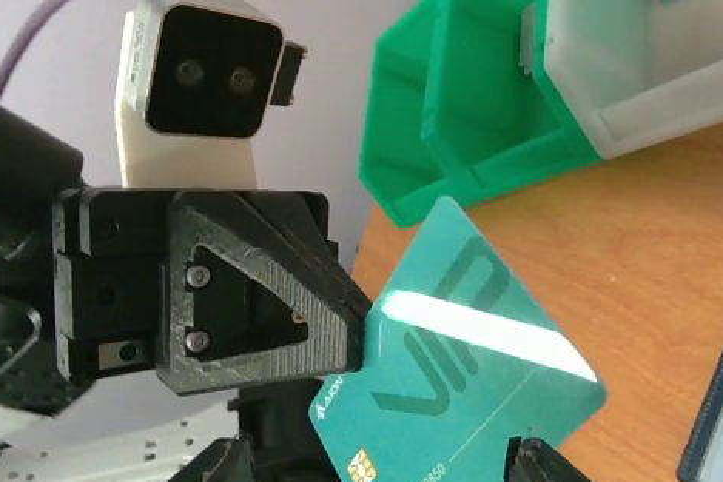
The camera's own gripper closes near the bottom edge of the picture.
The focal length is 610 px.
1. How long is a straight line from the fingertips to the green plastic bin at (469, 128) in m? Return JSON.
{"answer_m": 0.387}
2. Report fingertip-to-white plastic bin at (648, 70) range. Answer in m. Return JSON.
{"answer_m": 0.357}
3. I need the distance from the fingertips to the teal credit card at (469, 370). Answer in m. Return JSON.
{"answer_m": 0.040}
